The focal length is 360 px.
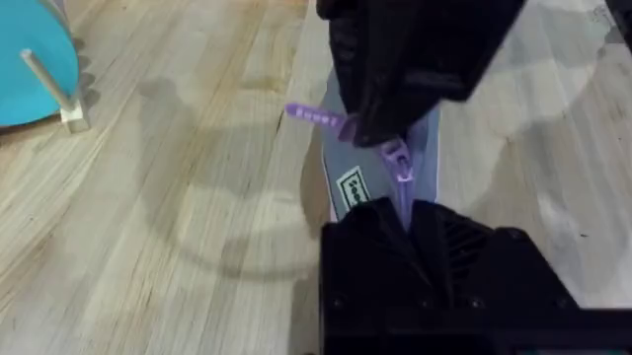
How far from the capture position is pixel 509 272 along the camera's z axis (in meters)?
0.134

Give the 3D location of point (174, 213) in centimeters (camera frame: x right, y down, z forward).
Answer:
(-10.3, 2.4, 26.8)

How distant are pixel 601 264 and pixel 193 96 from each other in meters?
0.364

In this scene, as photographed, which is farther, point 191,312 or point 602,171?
point 602,171

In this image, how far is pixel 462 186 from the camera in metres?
0.302

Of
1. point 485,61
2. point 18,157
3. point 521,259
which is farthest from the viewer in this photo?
point 18,157

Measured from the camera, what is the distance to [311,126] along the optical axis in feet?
1.055

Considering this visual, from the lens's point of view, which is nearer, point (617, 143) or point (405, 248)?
point (405, 248)

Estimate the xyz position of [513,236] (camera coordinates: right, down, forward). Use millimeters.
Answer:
(84, 23, 151)

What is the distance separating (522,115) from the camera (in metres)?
0.351

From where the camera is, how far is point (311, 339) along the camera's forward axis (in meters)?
0.230

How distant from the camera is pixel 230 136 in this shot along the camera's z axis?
12.16 inches

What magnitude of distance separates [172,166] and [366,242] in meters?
0.198

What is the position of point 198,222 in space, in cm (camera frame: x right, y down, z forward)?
(-8.4, 3.0, 26.6)

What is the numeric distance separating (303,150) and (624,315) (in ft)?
0.771

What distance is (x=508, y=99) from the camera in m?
0.362

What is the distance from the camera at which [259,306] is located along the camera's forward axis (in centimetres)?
23.8

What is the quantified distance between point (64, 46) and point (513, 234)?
12.36 inches

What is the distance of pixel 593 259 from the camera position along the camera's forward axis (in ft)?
0.907

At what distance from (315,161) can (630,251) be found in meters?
0.259

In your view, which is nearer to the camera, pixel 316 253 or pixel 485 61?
pixel 485 61

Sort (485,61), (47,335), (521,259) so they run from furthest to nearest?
(47,335)
(521,259)
(485,61)

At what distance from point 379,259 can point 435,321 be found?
0.125 feet
